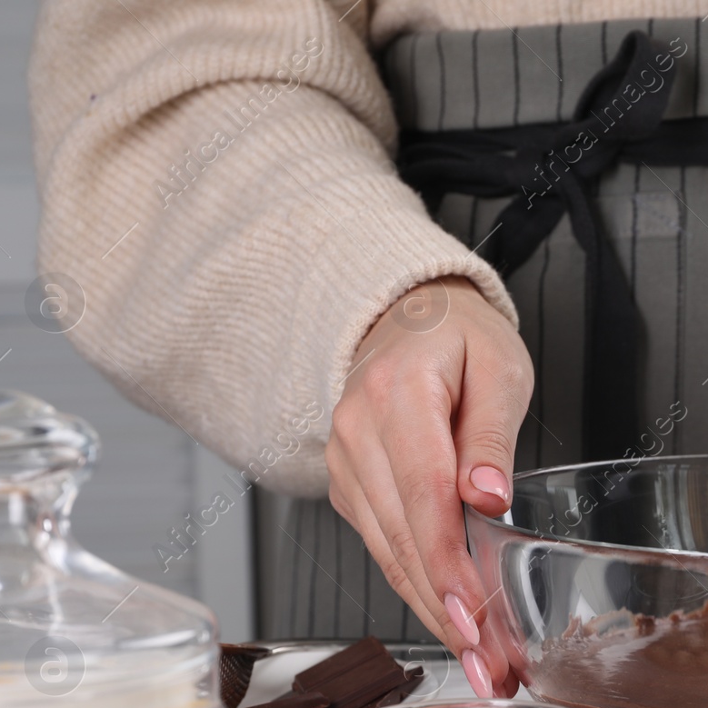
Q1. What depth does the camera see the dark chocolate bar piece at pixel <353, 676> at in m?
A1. 0.874

